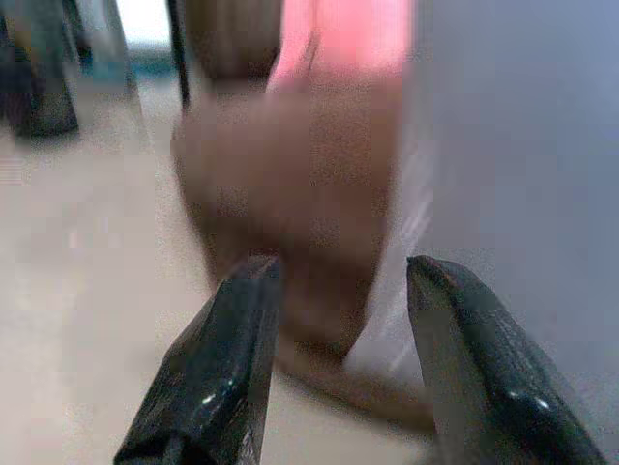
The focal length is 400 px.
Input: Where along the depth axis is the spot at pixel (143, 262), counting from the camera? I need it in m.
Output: 0.854
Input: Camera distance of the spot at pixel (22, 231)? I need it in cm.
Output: 91.4
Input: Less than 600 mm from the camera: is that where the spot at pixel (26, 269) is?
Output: No.
